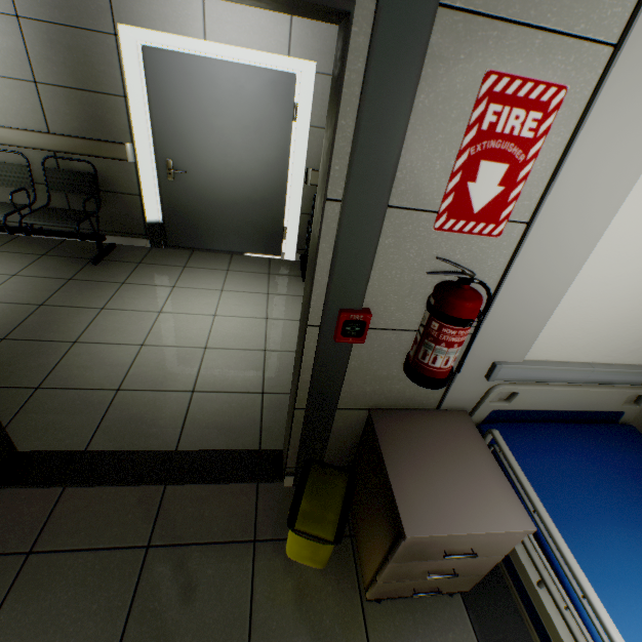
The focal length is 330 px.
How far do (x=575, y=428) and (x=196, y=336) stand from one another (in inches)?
108

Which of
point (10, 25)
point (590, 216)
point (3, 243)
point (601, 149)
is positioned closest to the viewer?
point (601, 149)

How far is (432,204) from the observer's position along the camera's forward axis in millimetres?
1083

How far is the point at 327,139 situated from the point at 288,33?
10.4 ft

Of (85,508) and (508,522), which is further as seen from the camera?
(85,508)

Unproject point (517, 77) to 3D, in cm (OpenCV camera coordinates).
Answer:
(54, -67, 90)

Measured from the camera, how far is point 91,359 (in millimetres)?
2505

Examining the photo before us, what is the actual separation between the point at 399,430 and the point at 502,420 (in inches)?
25.6

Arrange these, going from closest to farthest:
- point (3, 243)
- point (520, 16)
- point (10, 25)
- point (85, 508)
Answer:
point (520, 16) → point (85, 508) → point (10, 25) → point (3, 243)

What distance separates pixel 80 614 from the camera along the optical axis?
4.43ft

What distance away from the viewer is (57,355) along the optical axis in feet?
8.17

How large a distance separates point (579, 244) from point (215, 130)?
3.67 meters

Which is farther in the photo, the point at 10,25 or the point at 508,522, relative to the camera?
the point at 10,25

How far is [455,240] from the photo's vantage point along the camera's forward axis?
1165 millimetres

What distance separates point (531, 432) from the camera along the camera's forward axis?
167 centimetres

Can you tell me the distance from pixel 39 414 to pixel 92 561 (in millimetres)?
1050

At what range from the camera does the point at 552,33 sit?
86cm

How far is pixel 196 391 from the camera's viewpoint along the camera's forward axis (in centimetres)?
240

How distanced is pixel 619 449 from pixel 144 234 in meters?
4.84

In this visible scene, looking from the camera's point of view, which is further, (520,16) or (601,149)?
(601,149)

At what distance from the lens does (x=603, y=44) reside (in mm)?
883

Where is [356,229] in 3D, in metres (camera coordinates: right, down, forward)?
(0.12, -0.30, 1.08)

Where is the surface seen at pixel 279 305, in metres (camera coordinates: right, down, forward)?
(-0.45, -0.17, 3.54)
